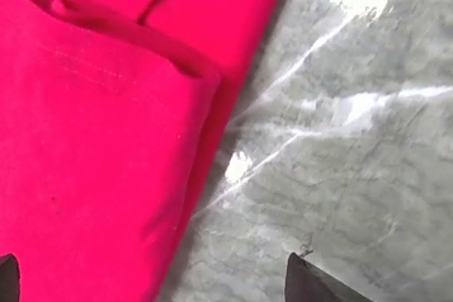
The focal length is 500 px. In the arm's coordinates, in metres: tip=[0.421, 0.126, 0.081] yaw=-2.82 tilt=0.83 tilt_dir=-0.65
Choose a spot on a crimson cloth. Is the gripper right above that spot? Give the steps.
Crimson cloth: at (39, 62)
Going straight down, the gripper lands at: (241, 221)
Error right in the image ≈ -0.088 m
Error up in the image ≈ 0.064 m
Image right, in the arm's axes = (cos(yaw), sin(yaw)) = (cos(-2.82), sin(-2.82)) = (-0.949, -0.316)
Image up, in the arm's axes = (-sin(yaw), cos(yaw)) = (0.316, -0.949)
Move = error right * image right + error up * image up = -0.088 * (-0.949, -0.316) + 0.064 * (0.316, -0.949) = (0.104, -0.033) m
Goal = tip + move = (0.421, 0.126) + (0.104, -0.033) = (0.525, 0.093) m
Distance to move = sqrt(0.104^2 + (-0.033)^2) = 0.109 m
Lined up (within 0.02 m)? 0.109 >= 0.02, so no
